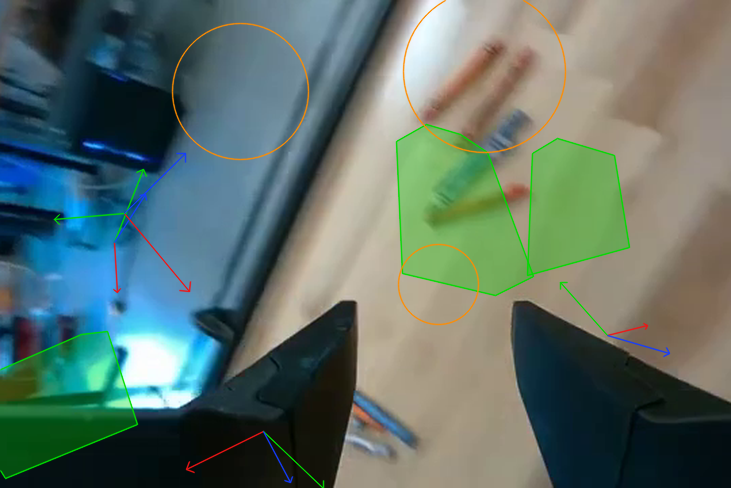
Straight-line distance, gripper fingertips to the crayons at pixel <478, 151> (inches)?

10.2

